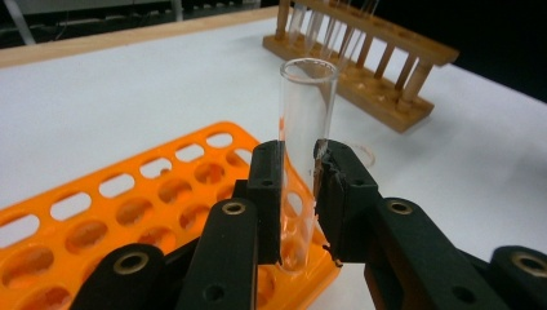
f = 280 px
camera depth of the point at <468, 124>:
33.0 centimeters
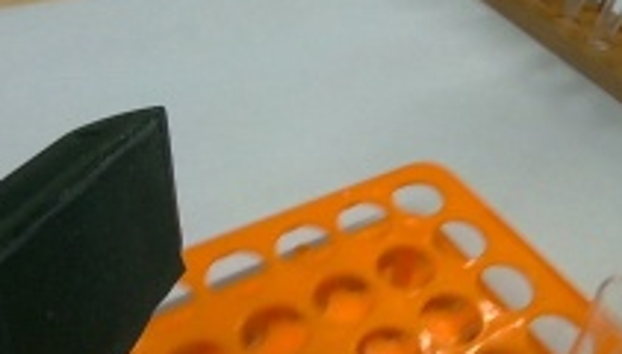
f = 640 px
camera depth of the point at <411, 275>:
20.7 centimeters
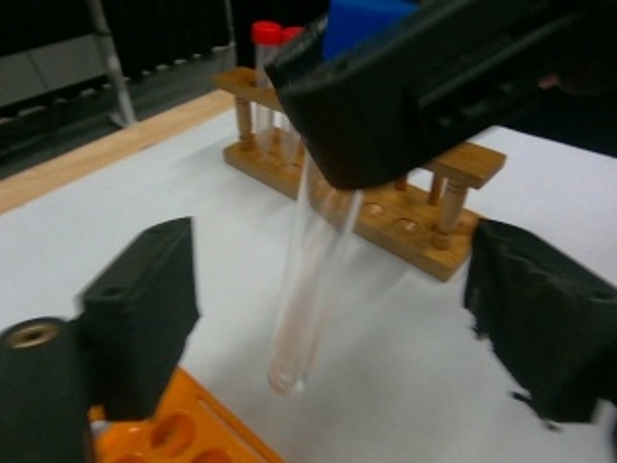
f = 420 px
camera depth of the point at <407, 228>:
31.5 centimeters
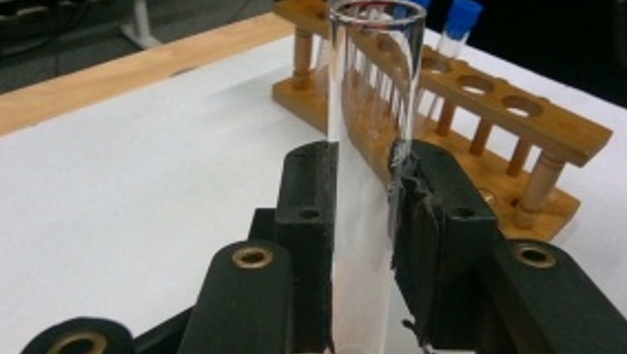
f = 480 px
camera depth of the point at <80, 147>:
34.9 centimeters
